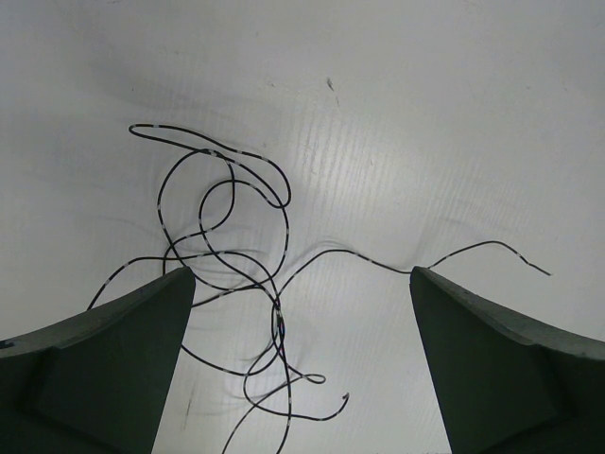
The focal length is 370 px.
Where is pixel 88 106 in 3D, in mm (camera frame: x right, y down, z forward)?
(-111, -65, 189)

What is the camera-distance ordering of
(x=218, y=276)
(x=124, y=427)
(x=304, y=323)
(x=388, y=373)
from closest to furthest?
1. (x=124, y=427)
2. (x=218, y=276)
3. (x=304, y=323)
4. (x=388, y=373)

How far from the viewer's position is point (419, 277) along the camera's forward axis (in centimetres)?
14.2

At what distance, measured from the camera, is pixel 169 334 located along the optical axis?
123 millimetres

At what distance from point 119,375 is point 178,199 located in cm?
13.6

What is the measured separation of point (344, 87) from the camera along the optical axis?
21.5 centimetres

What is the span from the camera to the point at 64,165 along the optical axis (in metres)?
0.194

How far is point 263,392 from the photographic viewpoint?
26.7 cm

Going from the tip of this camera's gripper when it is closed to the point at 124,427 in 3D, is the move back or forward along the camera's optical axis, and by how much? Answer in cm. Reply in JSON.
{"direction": "back", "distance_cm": 5.6}

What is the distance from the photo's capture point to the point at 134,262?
217 millimetres

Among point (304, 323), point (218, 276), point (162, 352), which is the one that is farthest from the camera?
point (304, 323)

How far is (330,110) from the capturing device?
0.217 m

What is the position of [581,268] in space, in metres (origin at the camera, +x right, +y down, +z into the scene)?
(0.229, 0.029, 0.302)

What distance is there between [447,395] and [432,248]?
16.2 cm

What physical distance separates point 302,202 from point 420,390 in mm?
189

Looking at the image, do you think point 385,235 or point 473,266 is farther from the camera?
point 473,266

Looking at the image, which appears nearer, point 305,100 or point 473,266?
point 305,100

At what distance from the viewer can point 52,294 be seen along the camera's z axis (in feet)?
0.699

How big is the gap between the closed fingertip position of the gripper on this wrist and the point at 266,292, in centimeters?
9.9

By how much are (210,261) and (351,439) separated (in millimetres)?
193

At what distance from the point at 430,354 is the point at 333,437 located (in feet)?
0.687

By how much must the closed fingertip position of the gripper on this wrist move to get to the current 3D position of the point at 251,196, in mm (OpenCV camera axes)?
(-30, -39, 72)

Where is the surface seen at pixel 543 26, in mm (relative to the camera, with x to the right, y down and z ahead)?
(151, -131, 232)

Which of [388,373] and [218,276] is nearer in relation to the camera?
[218,276]

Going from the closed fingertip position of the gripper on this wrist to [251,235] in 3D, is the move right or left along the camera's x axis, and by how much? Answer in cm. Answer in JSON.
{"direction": "left", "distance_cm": 3.1}

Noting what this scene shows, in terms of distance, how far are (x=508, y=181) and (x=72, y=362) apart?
0.274 metres

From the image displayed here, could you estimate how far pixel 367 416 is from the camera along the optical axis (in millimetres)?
297
